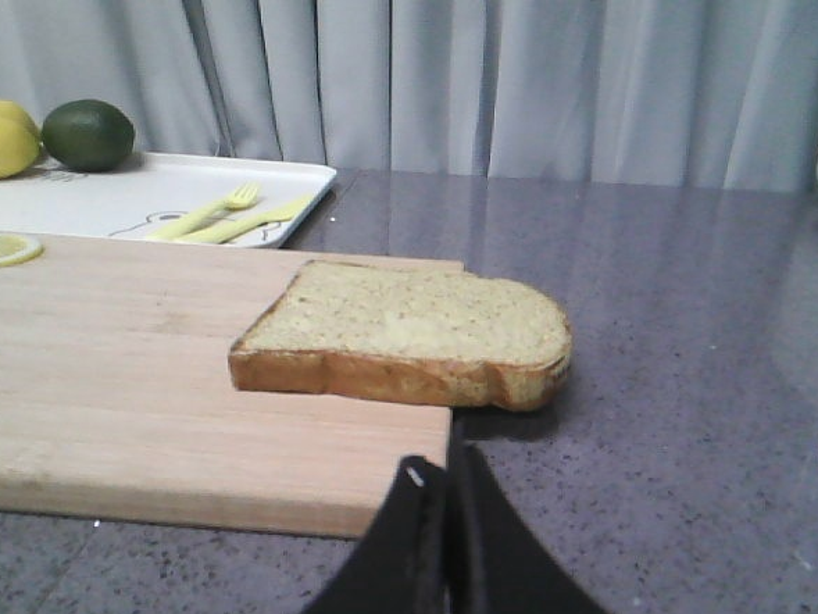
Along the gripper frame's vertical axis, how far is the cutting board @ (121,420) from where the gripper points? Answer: Move the gripper 0.057 metres down.
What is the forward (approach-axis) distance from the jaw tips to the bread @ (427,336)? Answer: 0.176 metres or so.
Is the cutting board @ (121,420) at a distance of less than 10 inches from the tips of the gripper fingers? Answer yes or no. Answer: Yes.
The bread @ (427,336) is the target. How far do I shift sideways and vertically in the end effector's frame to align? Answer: Move the gripper 0.006 metres left and 0.041 metres down.
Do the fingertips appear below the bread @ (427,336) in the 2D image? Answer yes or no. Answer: Yes.
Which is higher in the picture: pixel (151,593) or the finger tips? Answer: In the picture, the finger tips appear higher than pixel (151,593).
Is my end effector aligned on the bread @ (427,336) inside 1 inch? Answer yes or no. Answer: No.
